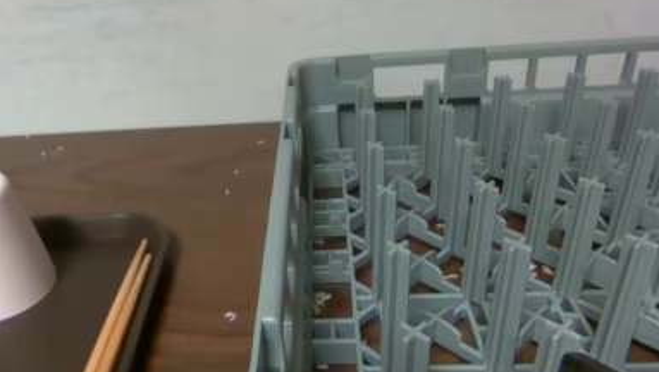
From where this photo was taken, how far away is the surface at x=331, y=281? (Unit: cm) Around 36.8 centimeters.
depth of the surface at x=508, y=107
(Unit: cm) Around 45.8 centimeters.
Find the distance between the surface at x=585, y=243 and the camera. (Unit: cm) Around 31.0 centimeters.
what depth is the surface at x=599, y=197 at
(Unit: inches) Around 11.7 inches.
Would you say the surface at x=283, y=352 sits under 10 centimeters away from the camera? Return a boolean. False
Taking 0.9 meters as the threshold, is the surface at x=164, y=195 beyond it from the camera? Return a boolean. False
